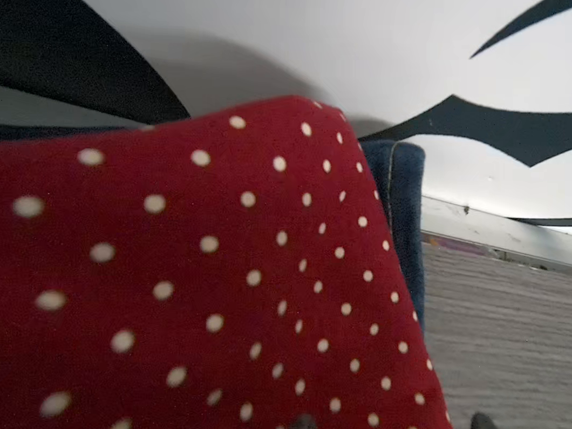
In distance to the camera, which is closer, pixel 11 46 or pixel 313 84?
pixel 313 84

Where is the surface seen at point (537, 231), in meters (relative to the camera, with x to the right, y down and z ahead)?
(0.159, 0.010, 0.198)

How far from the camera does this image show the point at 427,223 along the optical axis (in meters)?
0.188

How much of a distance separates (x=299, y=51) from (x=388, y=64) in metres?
0.034

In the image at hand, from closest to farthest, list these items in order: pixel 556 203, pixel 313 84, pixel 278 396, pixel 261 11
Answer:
pixel 278 396 < pixel 261 11 < pixel 313 84 < pixel 556 203

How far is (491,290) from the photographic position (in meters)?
0.160

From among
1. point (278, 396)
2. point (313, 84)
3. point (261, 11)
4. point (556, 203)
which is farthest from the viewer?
point (556, 203)

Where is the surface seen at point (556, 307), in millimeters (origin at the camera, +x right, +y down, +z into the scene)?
(142, 46, 160)

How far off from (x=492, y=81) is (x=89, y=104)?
183 millimetres

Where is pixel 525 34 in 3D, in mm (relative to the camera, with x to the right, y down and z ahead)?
(82, -59, 111)

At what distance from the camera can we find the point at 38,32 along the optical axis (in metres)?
0.172

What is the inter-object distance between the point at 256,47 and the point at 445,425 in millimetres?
141

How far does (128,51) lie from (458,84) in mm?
132

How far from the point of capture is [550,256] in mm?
192

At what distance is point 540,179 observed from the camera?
168 mm

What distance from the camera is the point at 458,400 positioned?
0.463 feet

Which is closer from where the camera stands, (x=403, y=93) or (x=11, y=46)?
(x=403, y=93)

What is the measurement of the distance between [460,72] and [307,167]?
2.89 inches

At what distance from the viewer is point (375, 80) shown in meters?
0.146

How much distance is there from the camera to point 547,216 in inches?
7.65

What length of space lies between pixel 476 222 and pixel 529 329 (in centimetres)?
6.4

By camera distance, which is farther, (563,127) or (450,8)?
(563,127)

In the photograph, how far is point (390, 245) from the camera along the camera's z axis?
12.0cm
